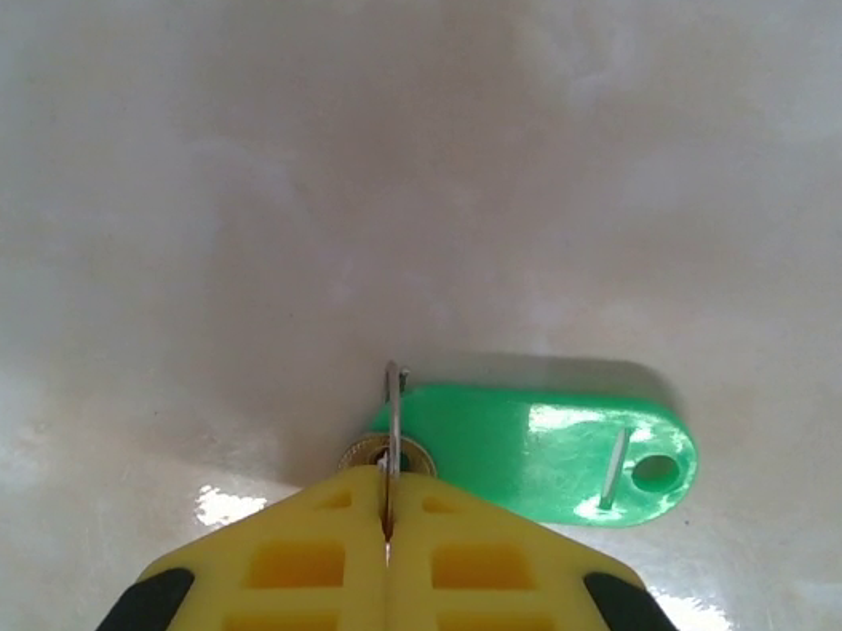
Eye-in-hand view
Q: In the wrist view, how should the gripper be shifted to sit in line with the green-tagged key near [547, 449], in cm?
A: Correction is 2.3 cm right and 0.9 cm up.
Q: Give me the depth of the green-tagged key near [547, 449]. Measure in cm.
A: Approximately 9.2 cm.
